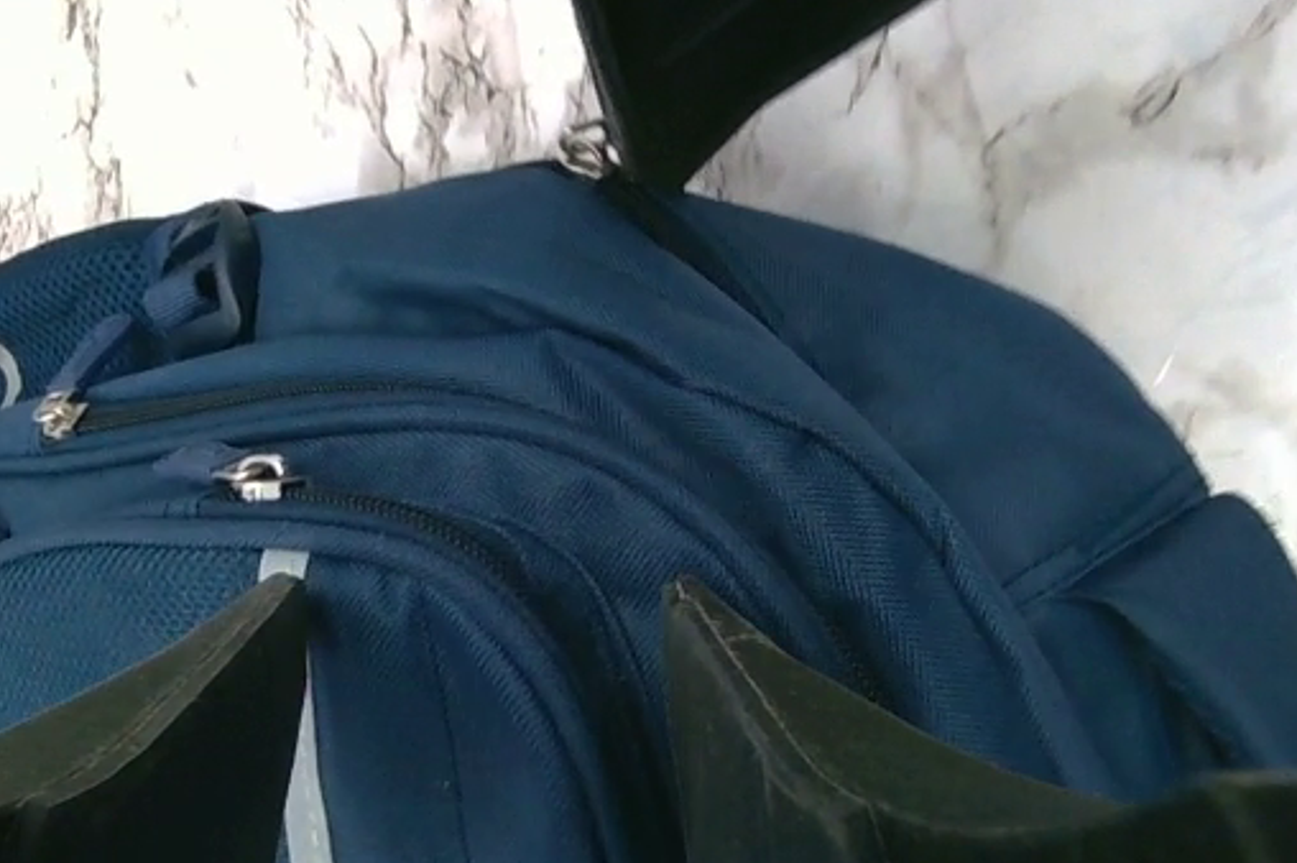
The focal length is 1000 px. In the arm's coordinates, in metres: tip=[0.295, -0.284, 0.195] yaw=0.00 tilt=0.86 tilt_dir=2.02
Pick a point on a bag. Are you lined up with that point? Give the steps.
Bag: at (496, 404)
Going straight down, the gripper lands at: (506, 585)
Error right in the picture ≈ -0.011 m
Error up in the picture ≈ 0.027 m
Picture right, in the arm's axes = (cos(yaw), sin(yaw)) = (cos(0.00), sin(0.00)) = (1.000, 0.000)
Picture up, in the arm's axes = (-sin(yaw), cos(yaw)) = (0.000, 1.000)
Move = error right × picture right + error up × picture up = -0.011 × (1.000, 0.000) + 0.027 × (0.000, 1.000) = (-0.011, 0.027) m
Goal = tip + move = (0.295, -0.284) + (-0.011, 0.027) = (0.284, -0.257) m
Length of the move = √((-0.011)² + 0.027²) = 0.029 m
Lined up (within 0.02 m)? 0.029 ≥ 0.02, so no
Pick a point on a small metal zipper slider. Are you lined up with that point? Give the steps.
Small metal zipper slider: at (256, 476)
Going straight down, the gripper lands at: (506, 585)
Error right in the picture ≈ -0.051 m
Error up in the picture ≈ 0.014 m
Picture right, in the arm's axes = (cos(yaw), sin(yaw)) = (cos(0.00), sin(0.00)) = (1.000, 0.000)
Picture up, in the arm's axes = (-sin(yaw), cos(yaw)) = (0.000, 1.000)
Move = error right × picture right + error up × picture up = -0.051 × (1.000, 0.000) + 0.014 × (0.000, 1.000) = (-0.051, 0.014) m
Goal = tip + move = (0.295, -0.284) + (-0.051, 0.014) = (0.244, -0.270) m
Length of the move = √((-0.051)² + 0.014²) = 0.053 m
Lined up (within 0.02 m)? 0.053 ≥ 0.02, so no
